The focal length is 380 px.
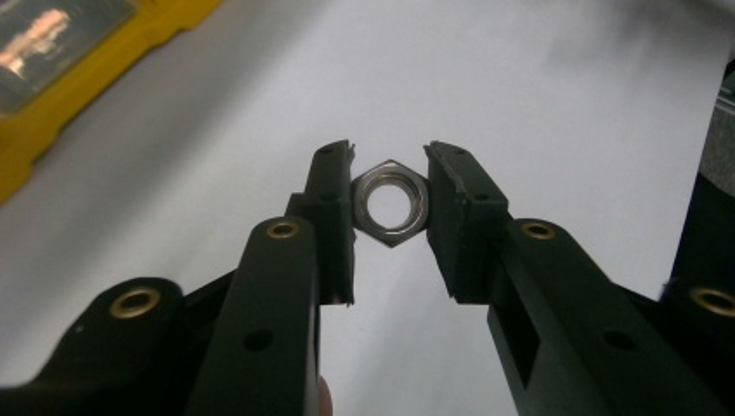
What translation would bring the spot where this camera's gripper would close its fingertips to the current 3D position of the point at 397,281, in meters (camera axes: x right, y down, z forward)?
(0.013, 0.047, 0.107)

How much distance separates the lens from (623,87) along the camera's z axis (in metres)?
0.28

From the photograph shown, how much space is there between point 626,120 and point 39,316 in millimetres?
386

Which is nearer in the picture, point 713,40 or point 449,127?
point 449,127

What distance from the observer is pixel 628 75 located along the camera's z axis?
28.7cm

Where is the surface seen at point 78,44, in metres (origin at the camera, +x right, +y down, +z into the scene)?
(-0.173, -0.098, 0.224)

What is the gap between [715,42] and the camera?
30.8cm

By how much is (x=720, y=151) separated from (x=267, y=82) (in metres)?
1.31

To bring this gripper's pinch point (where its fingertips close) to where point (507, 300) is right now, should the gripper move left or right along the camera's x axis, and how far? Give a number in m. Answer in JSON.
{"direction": "right", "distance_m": 0.026}

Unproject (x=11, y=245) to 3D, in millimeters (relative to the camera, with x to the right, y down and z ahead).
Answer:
(-197, 21, 207)

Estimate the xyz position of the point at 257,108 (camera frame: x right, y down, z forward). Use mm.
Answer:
(-73, -67, 251)

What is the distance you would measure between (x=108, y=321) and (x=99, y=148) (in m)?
0.22

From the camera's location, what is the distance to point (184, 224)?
8.59 inches

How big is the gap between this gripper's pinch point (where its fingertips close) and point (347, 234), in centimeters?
2.3

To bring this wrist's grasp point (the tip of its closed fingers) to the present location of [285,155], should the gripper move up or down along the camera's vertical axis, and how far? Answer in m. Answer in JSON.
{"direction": "up", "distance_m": 0.029}

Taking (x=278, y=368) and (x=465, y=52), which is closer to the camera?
(x=278, y=368)

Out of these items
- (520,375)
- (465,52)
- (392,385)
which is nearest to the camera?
(520,375)

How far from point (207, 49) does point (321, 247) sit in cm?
23.9

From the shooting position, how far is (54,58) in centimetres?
21.7

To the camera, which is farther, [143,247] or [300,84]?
[300,84]

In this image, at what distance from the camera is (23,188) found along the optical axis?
0.719 feet

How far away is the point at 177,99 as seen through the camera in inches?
9.80

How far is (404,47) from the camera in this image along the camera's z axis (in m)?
0.28

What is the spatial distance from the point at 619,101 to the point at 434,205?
0.25m

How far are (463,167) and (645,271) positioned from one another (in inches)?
7.94

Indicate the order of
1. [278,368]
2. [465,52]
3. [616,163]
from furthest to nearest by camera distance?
[465,52], [616,163], [278,368]

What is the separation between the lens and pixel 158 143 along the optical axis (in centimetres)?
23.6
